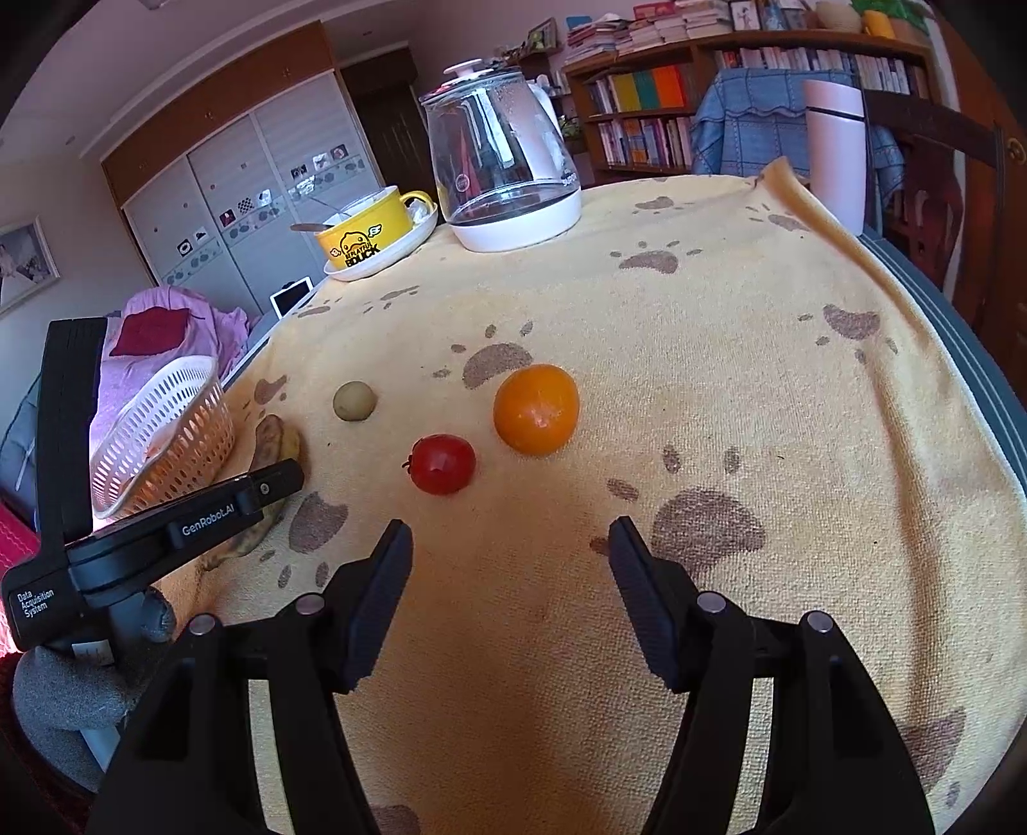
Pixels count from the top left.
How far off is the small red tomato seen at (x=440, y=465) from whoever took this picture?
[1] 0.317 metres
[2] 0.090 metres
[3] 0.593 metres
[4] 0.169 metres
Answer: 4
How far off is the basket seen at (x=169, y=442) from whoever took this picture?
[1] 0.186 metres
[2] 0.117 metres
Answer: 1
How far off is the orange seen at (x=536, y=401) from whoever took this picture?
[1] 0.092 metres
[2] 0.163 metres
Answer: 2
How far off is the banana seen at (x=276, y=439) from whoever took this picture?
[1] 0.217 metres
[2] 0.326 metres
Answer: 1
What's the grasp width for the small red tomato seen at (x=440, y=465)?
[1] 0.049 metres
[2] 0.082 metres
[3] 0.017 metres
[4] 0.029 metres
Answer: 4
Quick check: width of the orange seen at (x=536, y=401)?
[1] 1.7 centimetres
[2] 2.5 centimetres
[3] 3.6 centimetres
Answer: 3
